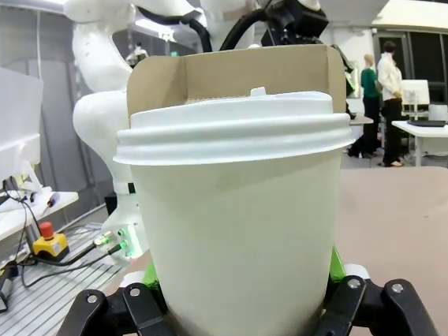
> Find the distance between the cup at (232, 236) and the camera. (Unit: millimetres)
73
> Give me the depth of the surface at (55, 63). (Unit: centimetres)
310.5
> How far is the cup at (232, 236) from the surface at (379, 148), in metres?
4.657
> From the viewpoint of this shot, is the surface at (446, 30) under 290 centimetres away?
no
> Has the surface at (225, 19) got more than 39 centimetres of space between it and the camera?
yes
